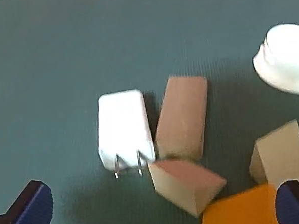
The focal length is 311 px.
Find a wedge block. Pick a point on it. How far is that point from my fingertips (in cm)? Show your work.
Where the fingertips would meet: pixel (166, 177), depth ≈ 13.1 cm
Wedge block: pixel (187, 186), depth ≈ 14.2 cm
Ahead = object depth - fingertip depth = 14.2 - 13.1 = 1.1 cm
Right of the fingertips ≈ 1.0 cm
Down from the fingertips ≈ 0.8 cm
Distance = √(ahead² + right² + down²) = √(1.1² + 1.0² + 0.8²) = 1.7 cm
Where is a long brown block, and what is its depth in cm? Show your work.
Location: (182, 116)
Opposite edges: (160, 115), (205, 119)
Apparent span = √((205 - 160)² + (119 - 115)²) = 45 px
Real span ≈ 2.7 cm
Depth = focal length × real span / apparent span = 311 × 2.7 / 45 = 18.7 cm
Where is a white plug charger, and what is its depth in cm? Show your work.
Location: (124, 131)
Opposite edges: (97, 136), (149, 126)
Apparent span = √((149 - 97)² + (136 - 126)²) = 53 px
Real span ≈ 3.0 cm
Depth = focal length × real span / apparent span = 311 × 3.0 / 53 = 17.6 cm
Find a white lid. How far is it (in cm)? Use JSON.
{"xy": [293, 66], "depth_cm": 20.9}
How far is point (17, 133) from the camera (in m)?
0.202
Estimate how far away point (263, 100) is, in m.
0.211
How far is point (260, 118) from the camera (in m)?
0.199
